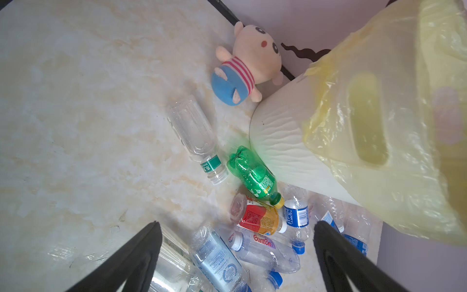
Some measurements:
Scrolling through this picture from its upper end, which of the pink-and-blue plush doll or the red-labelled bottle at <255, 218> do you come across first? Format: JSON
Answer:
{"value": "the pink-and-blue plush doll"}
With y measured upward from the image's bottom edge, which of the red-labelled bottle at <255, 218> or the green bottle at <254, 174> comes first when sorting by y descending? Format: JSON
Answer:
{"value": "the green bottle"}
